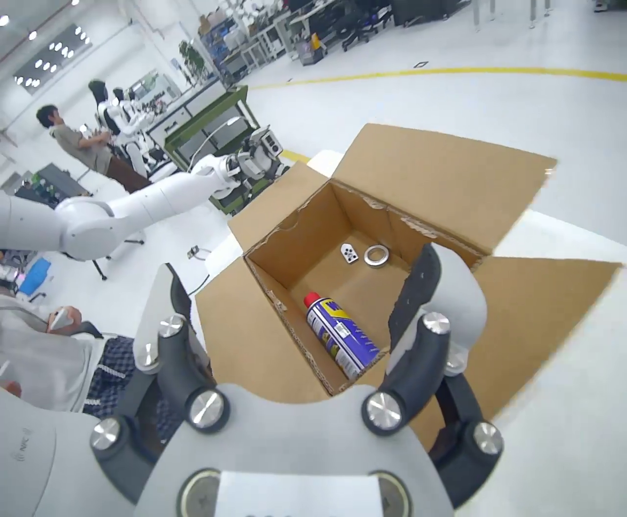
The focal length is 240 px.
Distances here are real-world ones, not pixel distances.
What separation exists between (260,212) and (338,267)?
211 mm

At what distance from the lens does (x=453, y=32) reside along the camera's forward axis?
2.354 metres

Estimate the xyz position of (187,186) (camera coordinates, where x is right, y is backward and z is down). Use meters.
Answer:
(-0.264, -0.529, -0.143)

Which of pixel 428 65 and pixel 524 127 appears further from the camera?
pixel 428 65

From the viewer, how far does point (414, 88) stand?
2.045 metres

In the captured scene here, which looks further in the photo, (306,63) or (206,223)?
(306,63)

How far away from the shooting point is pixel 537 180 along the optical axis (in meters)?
0.229

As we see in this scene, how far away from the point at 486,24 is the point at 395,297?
3.461m

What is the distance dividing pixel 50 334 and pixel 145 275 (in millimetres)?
1605

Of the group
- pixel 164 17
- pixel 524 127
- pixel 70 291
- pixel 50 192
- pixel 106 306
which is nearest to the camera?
pixel 524 127

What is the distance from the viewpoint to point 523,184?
23.7cm

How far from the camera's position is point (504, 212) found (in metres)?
0.244

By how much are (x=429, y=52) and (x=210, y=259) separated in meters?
3.117

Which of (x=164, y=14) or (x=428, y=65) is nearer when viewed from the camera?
(x=428, y=65)

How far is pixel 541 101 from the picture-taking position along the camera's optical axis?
50.77 inches

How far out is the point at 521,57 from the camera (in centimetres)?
160.0

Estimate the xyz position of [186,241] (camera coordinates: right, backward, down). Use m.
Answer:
(-1.114, -2.223, -0.080)

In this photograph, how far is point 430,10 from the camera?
2700 millimetres

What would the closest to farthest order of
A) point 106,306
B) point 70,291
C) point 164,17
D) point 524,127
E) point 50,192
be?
point 524,127 < point 106,306 < point 70,291 < point 50,192 < point 164,17

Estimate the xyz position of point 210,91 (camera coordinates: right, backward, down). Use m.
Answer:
(-0.666, -1.629, -1.133)

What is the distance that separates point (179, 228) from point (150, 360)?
2.694 m

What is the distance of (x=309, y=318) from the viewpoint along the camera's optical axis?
1.402 feet

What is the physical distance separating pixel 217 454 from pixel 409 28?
453.5 centimetres
